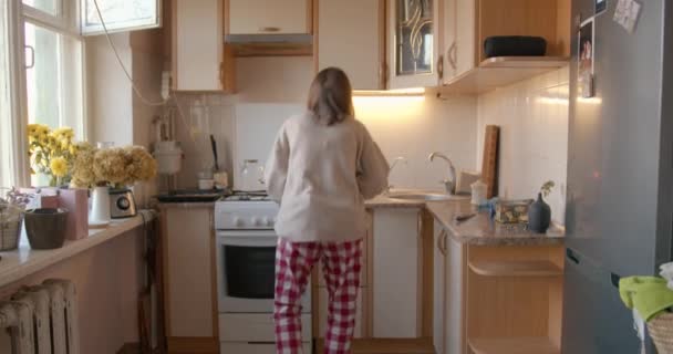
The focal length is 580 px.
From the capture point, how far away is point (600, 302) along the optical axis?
4.96ft

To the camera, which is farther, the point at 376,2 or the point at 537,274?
the point at 376,2

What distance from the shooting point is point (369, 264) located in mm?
3109

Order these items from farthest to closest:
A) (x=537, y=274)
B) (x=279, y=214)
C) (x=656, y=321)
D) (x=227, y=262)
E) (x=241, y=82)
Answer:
1. (x=241, y=82)
2. (x=227, y=262)
3. (x=279, y=214)
4. (x=537, y=274)
5. (x=656, y=321)

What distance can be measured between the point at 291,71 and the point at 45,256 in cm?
207

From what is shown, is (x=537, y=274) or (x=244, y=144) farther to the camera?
(x=244, y=144)

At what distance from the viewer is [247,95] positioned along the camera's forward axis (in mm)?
3625

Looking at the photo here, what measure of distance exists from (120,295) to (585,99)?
253 centimetres

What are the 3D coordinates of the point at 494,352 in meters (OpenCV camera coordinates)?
(0.56, 0.62, 2.05)

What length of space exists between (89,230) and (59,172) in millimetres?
258

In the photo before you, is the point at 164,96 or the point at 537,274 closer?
the point at 537,274

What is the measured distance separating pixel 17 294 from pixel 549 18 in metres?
2.16

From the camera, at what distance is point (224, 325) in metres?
3.08

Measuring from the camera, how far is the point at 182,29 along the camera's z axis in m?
3.32

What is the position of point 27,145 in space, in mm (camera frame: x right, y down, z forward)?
(-1259, -128, 2365)

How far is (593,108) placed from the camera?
1.56 m

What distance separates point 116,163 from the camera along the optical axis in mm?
2420

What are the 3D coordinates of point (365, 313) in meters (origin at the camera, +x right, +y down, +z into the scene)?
(0.16, 0.74, 3.14)

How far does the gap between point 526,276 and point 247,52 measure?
224 centimetres

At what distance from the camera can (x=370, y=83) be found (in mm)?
3344

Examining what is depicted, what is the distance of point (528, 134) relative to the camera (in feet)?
8.50

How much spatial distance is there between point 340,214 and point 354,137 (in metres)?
0.32

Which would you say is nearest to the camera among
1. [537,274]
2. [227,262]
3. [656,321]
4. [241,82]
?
[656,321]
